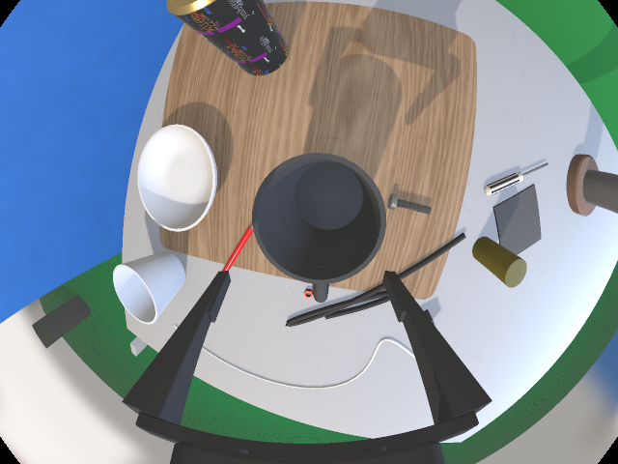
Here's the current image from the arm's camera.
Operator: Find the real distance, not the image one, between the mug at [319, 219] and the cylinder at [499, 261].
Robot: about 18.8 cm
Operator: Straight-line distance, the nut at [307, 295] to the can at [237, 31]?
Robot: about 26.2 cm
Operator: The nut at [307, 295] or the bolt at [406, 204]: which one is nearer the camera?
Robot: the bolt
